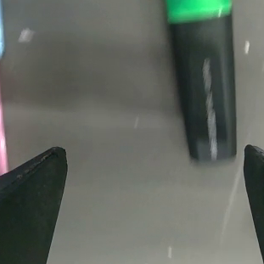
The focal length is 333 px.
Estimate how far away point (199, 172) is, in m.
0.181
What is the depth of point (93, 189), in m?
0.190
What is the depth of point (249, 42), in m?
0.154
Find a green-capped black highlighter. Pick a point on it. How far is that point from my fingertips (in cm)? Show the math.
Where the fingertips would meet: pixel (153, 155), depth ≈ 14.9 cm
Green-capped black highlighter: pixel (202, 61), depth ≈ 14.5 cm
Ahead = object depth − fingertip depth = 14.5 − 14.9 = -0.4 cm
Right of the fingertips ≈ 2.1 cm
Down from the fingertips ≈ -4.1 cm
Distance = √(ahead² + right² + down²) = √((-0.4)² + 2.1² + (-4.1)²) = 4.6 cm
